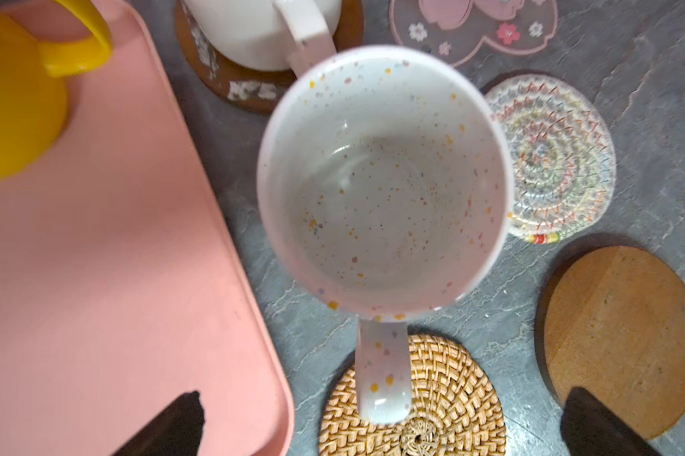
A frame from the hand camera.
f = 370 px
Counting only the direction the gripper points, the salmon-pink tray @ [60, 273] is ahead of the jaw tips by 9.9cm.
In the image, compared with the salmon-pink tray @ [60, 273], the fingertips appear lower.
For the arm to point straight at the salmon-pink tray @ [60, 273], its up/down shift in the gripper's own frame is 3.2cm down.
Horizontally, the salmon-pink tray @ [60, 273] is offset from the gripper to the left.
